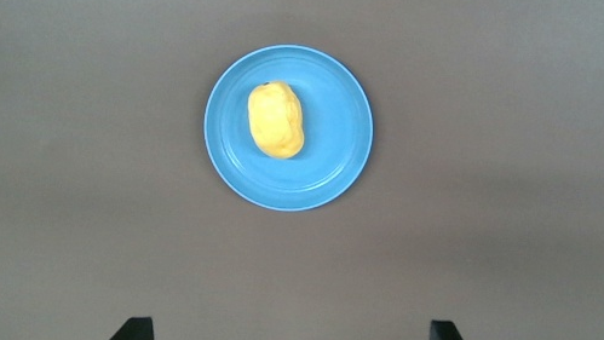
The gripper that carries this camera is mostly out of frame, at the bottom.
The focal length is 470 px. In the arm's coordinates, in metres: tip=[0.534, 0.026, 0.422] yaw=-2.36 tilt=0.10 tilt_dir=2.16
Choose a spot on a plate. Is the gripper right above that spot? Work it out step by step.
Plate: pixel (304, 182)
Spot straight below the gripper: (321, 138)
Error right in the image ≈ -0.021 m
Error up in the image ≈ -0.055 m
Image right, in the arm's axes = (cos(yaw), sin(yaw)) = (cos(-2.36), sin(-2.36)) = (-0.710, -0.704)
Image up, in the arm's axes = (-sin(yaw), cos(yaw)) = (0.704, -0.710)
Move = error right × image right + error up × image up = -0.021 × (-0.710, -0.704) + (-0.055) × (0.704, -0.710) = (-0.024, 0.054) m
Target = tip + move = (0.534, 0.026) + (-0.024, 0.054) = (0.510, 0.080) m
Distance to move = √((-0.024)² + 0.054²) = 0.059 m
Lined up (within 0.02 m)? 0.059 ≥ 0.02, so no
